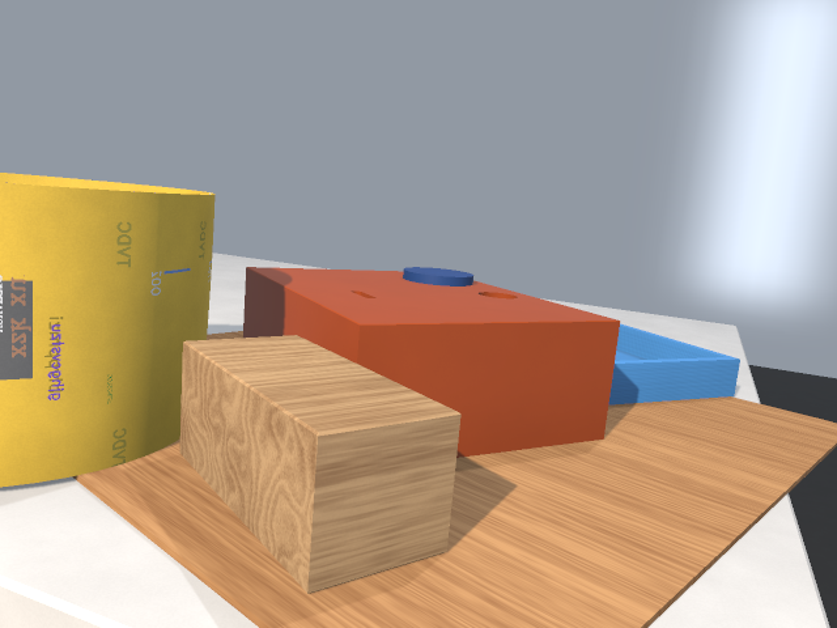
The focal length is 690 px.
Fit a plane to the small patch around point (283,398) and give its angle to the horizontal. 1 deg
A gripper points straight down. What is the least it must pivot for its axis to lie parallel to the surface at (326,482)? 0 deg
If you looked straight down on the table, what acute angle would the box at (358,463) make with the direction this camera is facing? 37 deg
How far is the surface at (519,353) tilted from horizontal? 90 deg
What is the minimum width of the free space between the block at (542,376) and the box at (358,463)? 0.5 centimeters
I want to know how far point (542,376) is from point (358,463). 16.5 centimeters
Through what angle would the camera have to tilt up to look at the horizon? 10 deg
